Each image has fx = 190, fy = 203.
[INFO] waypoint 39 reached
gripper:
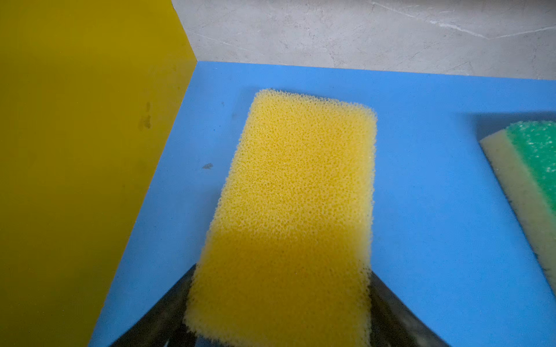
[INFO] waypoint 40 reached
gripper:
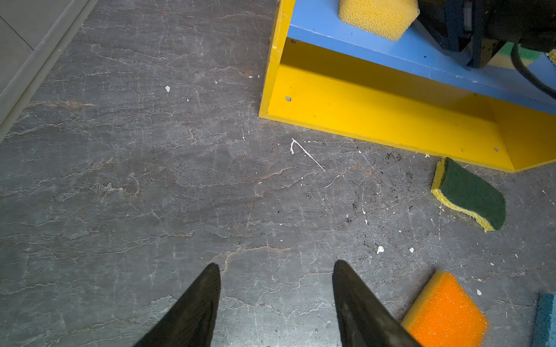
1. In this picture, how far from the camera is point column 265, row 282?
230mm
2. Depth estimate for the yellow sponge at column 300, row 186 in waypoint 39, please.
89mm
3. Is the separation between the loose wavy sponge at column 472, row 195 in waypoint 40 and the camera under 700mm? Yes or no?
yes
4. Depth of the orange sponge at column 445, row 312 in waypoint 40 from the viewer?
241mm
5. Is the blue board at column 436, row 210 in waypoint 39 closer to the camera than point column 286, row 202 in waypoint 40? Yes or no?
yes
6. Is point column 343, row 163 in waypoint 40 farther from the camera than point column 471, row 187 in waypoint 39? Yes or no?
yes
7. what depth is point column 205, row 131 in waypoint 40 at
282mm
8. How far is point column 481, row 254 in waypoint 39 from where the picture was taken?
101mm
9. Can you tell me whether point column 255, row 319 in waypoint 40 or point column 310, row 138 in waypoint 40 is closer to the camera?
point column 255, row 319 in waypoint 40
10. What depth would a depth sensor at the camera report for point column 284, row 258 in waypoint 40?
244mm
